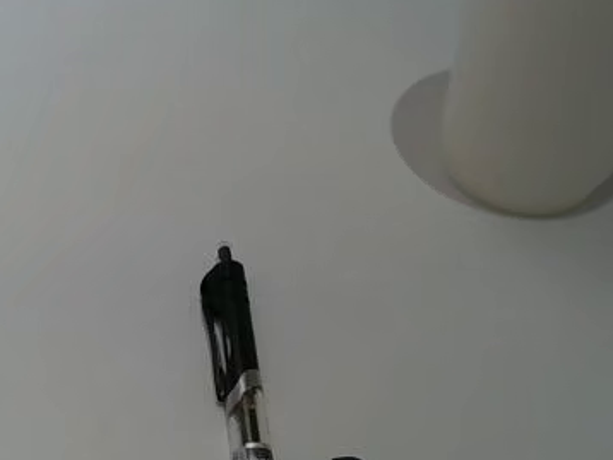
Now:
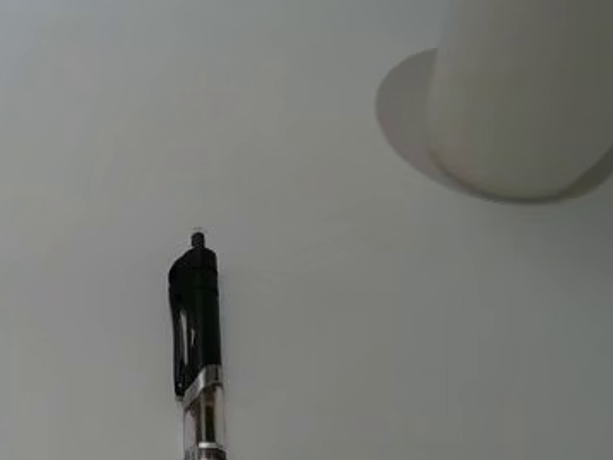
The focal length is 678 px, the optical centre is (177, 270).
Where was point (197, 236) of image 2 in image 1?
[224, 250]
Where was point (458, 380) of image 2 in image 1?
[478, 388]
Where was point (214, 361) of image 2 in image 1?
[252, 366]
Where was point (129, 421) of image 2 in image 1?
[164, 429]
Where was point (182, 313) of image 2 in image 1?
[216, 323]
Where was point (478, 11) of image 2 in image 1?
[492, 38]
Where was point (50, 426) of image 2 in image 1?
[88, 434]
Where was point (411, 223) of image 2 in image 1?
[429, 238]
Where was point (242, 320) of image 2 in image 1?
[269, 332]
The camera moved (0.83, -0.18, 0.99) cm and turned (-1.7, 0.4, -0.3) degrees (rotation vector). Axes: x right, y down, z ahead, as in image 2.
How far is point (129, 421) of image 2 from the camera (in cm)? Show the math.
Same point in image 1: (164, 429)
Lens distortion: small
Without the rotation = (164, 429) rotated by (1.7, -0.4, 0.3) degrees = (159, 408)
Shift in x = 159 - 129 = 30 px
Pixels from centre = 159 - 177 = -18 px
Depth = (focal length * move right - pixels from centre * move ahead) / shift = (678 * 0.83 - (-18) * 0.99) / 30 = (562.74 - (-17.82)) / 30 = 580.56 / 30 = 19.4 cm
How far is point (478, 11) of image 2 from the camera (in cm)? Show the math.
Same point in image 1: (492, 38)
Lens distortion: small
Without the rotation = (492, 38) rotated by (1.7, -0.4, 0.3) degrees = (491, 18)
Shift in x = 491 - 478 = 13 px
Pixels from centre = 491 - 177 = 314 px
Depth = (focal length * move right - pixels from centre * move ahead) / shift = (678 * 0.83 - 314 * 0.99) / 13 = (562.74 - 310.86) / 13 = 251.88 / 13 = 19.4 cm
